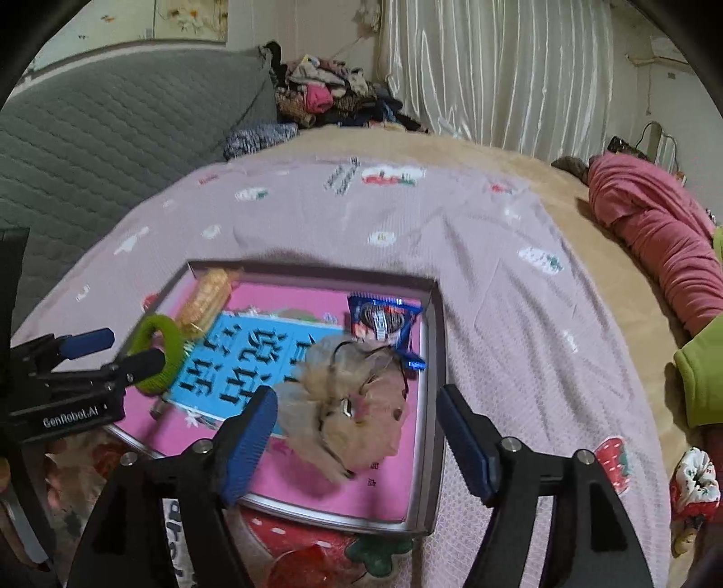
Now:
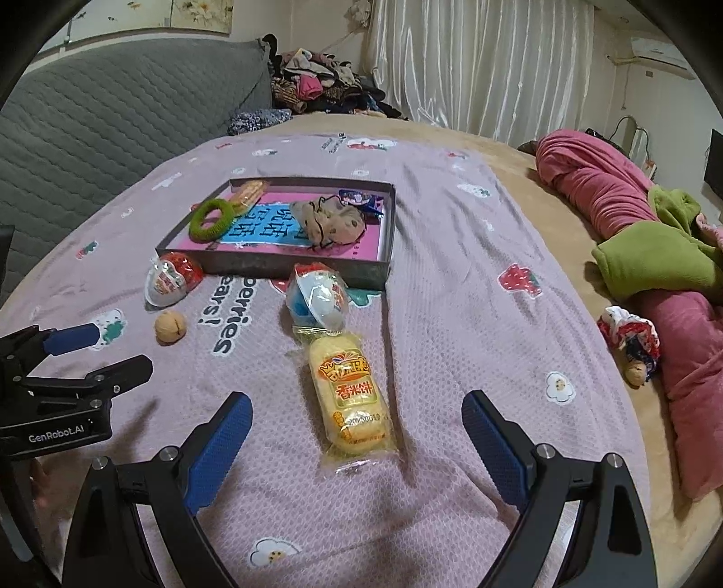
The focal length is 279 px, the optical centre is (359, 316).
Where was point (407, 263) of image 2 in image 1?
[460, 480]
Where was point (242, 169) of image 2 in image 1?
[215, 230]
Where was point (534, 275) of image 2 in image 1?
[624, 446]
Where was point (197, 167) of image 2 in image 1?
[168, 218]
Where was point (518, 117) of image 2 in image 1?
[544, 124]
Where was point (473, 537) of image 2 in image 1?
out of view
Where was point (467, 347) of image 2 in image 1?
out of view
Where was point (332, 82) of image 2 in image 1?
[343, 91]
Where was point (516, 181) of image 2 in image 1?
[574, 224]
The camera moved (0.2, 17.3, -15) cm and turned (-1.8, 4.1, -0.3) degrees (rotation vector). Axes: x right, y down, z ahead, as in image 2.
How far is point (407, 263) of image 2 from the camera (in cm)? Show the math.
Same point in image 1: (460, 480)
Lens distortion: too large to triangulate
Depth by eye ≈ 32.0 cm
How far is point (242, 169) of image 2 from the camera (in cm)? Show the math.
Same point in image 1: (215, 230)
Lens distortion: too large to triangulate
Depth by eye ≈ 52.1 cm
